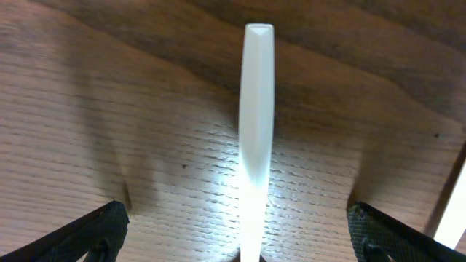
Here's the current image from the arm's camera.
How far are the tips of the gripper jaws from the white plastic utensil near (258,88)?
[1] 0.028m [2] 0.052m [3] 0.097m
[2] 0.052m

